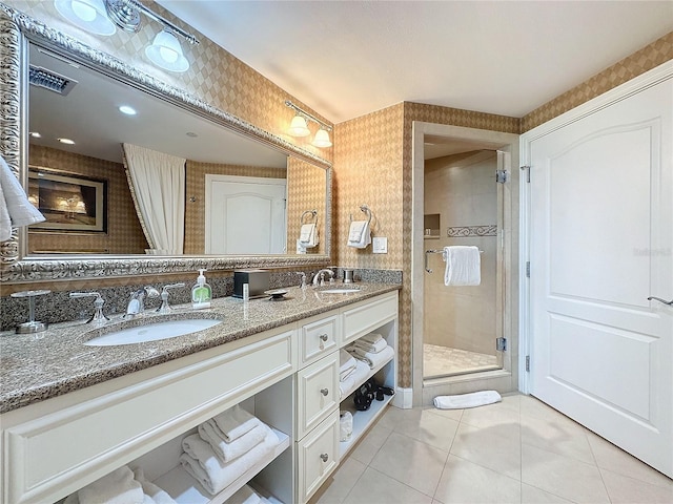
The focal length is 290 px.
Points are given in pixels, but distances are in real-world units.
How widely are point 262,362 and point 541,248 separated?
2.12m

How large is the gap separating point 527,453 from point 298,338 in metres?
1.50

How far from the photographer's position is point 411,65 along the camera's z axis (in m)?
1.67

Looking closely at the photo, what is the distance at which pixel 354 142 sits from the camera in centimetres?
231

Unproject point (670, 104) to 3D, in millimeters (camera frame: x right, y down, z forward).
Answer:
(1648, -729, 1426)

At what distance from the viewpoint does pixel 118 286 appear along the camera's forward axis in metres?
1.13

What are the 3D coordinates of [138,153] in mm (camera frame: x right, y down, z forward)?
(-855, -424, 1246)

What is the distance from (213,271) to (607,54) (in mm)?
2422

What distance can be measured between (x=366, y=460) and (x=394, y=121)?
2.16 meters

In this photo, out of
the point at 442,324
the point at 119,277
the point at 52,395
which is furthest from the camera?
the point at 442,324

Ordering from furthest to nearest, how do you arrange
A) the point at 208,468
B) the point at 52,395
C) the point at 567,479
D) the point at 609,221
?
1. the point at 609,221
2. the point at 567,479
3. the point at 208,468
4. the point at 52,395

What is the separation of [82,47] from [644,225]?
104 inches

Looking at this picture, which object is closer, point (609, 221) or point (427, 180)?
point (609, 221)

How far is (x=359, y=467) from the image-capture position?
1.49 meters

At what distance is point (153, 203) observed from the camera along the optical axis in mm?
1287

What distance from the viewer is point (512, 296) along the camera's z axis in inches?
89.6

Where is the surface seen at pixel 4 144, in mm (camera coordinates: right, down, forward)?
(-1016, -330, 884)

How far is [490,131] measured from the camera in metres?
2.24

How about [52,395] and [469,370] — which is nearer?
[52,395]

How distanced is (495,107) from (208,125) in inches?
79.6

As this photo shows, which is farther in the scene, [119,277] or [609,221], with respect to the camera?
[609,221]

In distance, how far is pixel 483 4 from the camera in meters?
1.26

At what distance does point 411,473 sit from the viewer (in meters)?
1.45
